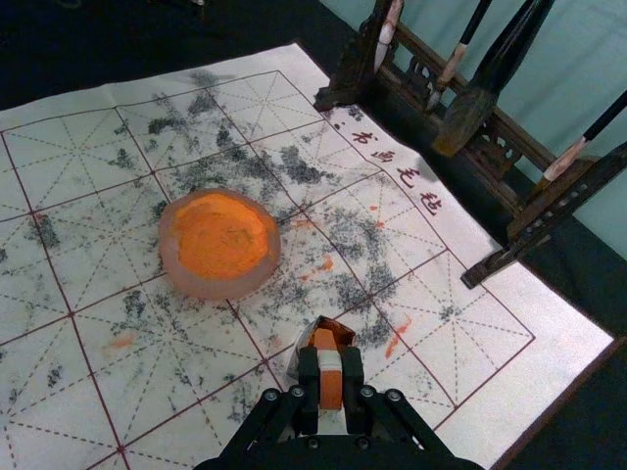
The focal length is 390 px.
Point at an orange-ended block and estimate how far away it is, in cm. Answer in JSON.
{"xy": [329, 361], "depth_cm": 14.9}
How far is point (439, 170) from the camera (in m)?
0.409
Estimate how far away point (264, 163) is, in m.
0.380
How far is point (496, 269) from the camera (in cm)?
32.3
